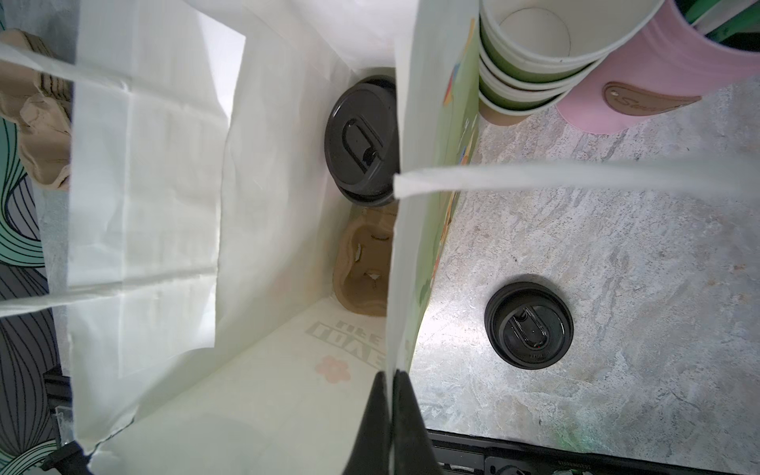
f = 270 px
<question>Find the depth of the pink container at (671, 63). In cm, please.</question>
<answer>roughly 15.3 centimeters</answer>
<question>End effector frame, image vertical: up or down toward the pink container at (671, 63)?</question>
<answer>up</answer>
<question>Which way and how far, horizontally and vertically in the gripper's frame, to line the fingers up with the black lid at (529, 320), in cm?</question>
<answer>right: 15.0 centimeters, down: 12.0 centimeters</answer>
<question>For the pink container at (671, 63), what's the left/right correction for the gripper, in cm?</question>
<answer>right: 16.3 centimeters</answer>
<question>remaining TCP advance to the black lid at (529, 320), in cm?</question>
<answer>roughly 15.4 centimeters</answer>
